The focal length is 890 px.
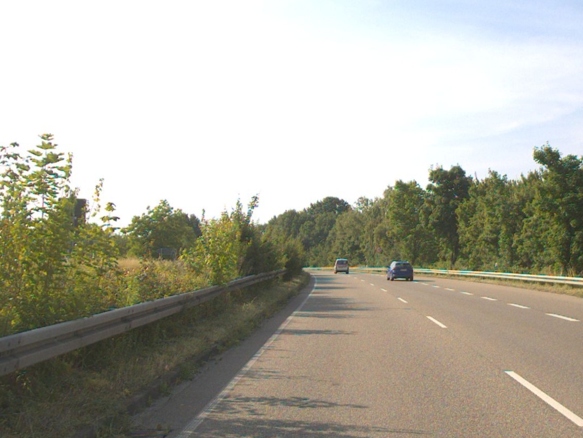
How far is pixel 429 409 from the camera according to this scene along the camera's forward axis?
364 inches

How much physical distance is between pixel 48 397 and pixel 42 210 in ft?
6.35

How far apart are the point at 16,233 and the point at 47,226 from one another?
505 mm

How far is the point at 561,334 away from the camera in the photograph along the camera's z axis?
18.5 metres

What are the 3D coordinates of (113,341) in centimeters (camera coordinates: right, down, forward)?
(-220, 145, 1129)

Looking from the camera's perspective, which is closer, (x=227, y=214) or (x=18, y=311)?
(x=18, y=311)

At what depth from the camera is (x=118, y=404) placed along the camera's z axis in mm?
8625

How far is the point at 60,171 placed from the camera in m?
9.44

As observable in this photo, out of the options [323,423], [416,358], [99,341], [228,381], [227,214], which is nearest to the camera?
[323,423]

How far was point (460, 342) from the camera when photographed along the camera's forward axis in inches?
647

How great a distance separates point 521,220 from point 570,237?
1282 cm

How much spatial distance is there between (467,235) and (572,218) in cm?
2909

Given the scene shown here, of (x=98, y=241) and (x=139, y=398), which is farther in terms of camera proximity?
(x=98, y=241)

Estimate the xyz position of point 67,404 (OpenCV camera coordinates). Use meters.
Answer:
(-2.02, 1.61, 8.24)

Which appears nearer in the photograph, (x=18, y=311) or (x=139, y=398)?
(x=18, y=311)

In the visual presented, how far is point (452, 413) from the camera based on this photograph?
895cm

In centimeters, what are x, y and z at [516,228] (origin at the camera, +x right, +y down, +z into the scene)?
(1582, 63, 6141)

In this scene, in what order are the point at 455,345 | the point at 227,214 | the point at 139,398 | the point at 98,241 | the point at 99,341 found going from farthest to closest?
the point at 227,214 > the point at 455,345 > the point at 98,241 > the point at 99,341 > the point at 139,398

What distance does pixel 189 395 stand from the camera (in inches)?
408

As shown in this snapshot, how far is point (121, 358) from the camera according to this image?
1184 cm

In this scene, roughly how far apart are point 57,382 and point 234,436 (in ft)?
7.67

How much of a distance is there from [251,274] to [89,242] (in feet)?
64.1

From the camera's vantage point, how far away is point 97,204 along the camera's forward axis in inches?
392
